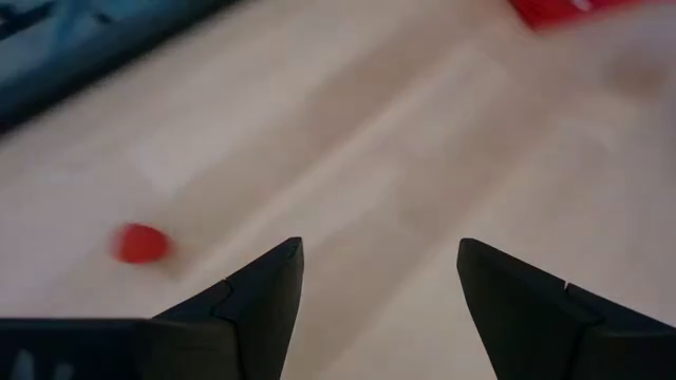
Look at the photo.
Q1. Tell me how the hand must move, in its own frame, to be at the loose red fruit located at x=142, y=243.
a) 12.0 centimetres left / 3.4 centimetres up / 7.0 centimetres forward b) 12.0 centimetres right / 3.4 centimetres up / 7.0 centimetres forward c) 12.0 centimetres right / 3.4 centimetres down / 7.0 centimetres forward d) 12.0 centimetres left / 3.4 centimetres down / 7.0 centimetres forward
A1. d)

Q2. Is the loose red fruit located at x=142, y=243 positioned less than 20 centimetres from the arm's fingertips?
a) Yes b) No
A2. a)

